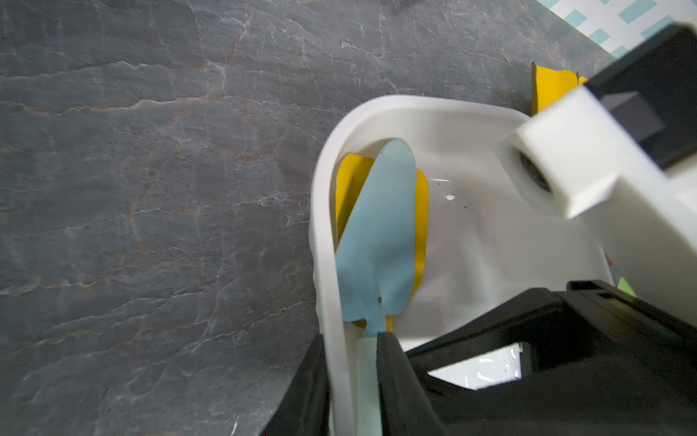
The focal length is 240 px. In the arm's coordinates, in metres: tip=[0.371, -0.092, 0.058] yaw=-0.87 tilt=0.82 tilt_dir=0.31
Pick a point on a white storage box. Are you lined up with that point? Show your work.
White storage box: pixel (492, 238)
Where the gripper would land if lowered vertically: (316, 330)
Offset right in the picture ≈ 0.136 m
Offset up in the picture ≈ 0.056 m
Picture right, in the arm's axes = (cos(yaw), sin(yaw)) = (cos(-0.87), sin(-0.87)) = (0.645, -0.764)
Picture up, in the arm's axes = (-sin(yaw), cos(yaw)) = (0.764, 0.645)
Move = offset right × picture right + offset up × picture up = 0.136 × (0.645, -0.764) + 0.056 × (0.764, 0.645) = (0.131, -0.068) m
Goal = tip + move = (0.371, -0.092) + (0.131, -0.068) = (0.502, -0.160) m
Length of the move = √(0.131² + (-0.068)²) = 0.148 m
Lined up (within 0.02 m)? 0.148 ≥ 0.02, so no
